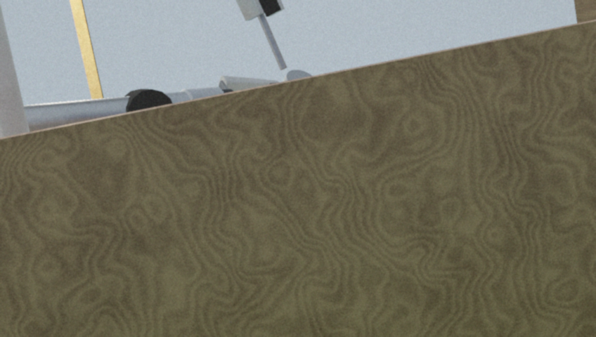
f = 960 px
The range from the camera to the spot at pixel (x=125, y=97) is 1.58 m.
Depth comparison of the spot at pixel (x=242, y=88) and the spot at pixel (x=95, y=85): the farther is the spot at pixel (x=95, y=85).
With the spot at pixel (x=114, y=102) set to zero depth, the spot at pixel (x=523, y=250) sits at -0.65 m.
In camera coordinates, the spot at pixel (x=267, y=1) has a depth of 0.99 m.
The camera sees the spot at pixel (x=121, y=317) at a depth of 0.86 m.
